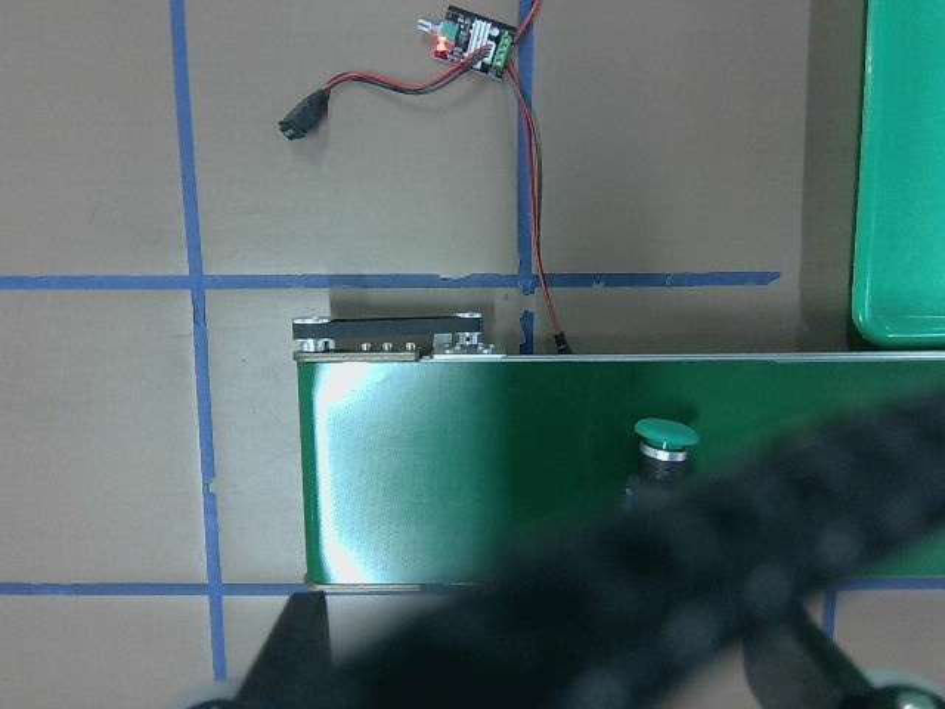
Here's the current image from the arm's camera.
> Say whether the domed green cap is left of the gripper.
No.
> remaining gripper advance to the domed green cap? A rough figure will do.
0.26m.
